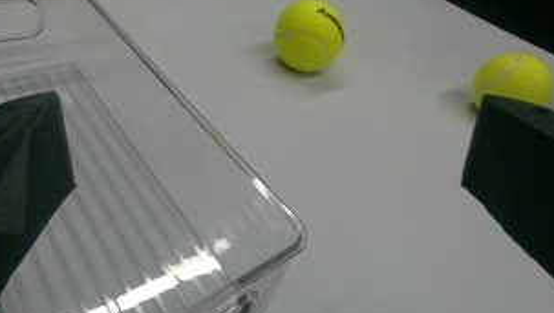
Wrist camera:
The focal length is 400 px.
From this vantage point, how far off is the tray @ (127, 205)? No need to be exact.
Depth: 22 centimeters.
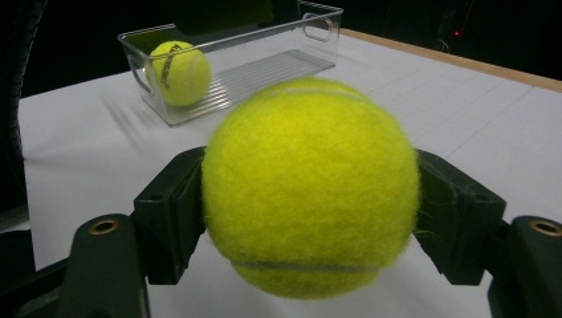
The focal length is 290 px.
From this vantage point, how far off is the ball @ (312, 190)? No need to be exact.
Depth: 5 centimeters.
